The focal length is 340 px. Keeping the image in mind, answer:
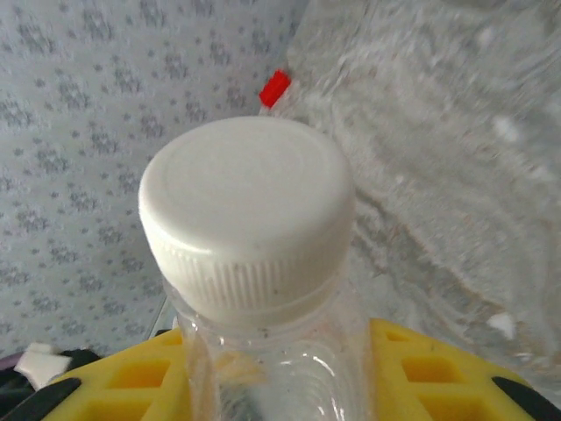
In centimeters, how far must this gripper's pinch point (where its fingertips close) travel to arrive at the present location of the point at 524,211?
29.5

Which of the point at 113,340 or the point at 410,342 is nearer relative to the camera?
the point at 410,342

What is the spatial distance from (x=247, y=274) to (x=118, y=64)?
615 millimetres

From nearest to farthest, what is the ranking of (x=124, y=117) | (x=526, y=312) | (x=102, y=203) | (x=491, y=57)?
1. (x=526, y=312)
2. (x=491, y=57)
3. (x=124, y=117)
4. (x=102, y=203)

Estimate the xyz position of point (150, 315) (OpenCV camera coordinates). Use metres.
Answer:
(-0.311, 0.247, 0.807)

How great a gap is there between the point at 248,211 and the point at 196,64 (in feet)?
2.078

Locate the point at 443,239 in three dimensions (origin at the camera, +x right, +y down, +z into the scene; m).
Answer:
(0.163, 0.029, 0.343)

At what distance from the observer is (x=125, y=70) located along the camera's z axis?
567mm

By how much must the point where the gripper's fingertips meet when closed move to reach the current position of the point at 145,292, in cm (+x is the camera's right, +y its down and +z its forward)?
(-31.0, 14.9, 67.7)

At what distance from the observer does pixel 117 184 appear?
2.095 feet

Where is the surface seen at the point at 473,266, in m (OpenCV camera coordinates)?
(0.179, 0.052, 0.317)

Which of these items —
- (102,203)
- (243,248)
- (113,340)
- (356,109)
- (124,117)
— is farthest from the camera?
(113,340)

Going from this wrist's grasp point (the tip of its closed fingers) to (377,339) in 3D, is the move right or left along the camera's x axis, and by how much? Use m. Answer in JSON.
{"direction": "right", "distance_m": 0.021}

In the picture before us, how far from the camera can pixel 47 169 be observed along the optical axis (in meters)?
0.571

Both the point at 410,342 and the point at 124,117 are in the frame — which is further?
the point at 124,117

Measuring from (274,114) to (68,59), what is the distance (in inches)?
13.23

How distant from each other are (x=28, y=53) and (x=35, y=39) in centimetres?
2.2

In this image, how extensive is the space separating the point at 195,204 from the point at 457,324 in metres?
0.326

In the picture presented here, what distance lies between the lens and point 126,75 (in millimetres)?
571

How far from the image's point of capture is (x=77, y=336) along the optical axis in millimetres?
731

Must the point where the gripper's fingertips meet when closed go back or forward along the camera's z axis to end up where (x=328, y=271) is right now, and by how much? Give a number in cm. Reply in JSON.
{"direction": "back", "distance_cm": 2.3}

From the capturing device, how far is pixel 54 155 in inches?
22.33

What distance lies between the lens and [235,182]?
7.0cm

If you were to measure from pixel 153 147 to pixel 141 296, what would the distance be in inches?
13.69

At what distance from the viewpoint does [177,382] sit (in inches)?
2.46

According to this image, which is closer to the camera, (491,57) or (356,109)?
(491,57)

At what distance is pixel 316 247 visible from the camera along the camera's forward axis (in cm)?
6.4
